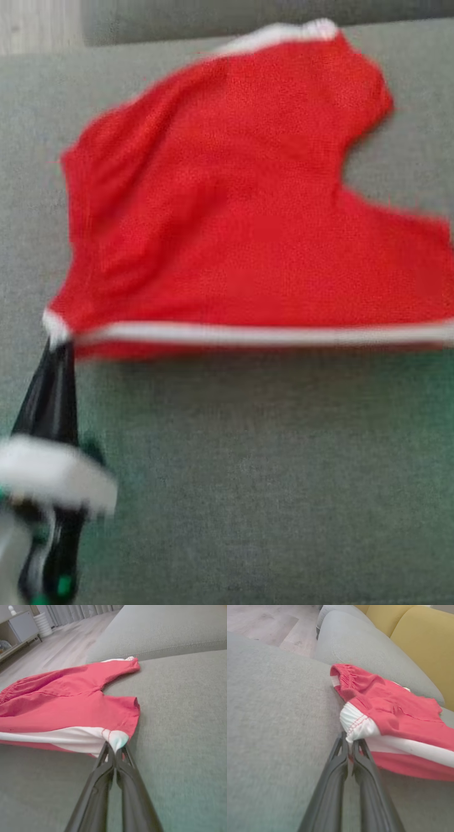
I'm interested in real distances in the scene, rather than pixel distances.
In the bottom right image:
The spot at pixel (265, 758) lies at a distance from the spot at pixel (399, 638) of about 144.9 centimeters.
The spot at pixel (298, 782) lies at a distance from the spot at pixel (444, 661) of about 93.3 centimeters.
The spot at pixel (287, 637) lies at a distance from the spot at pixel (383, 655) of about 106.5 centimeters.
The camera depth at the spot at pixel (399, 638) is 126.9 centimeters.
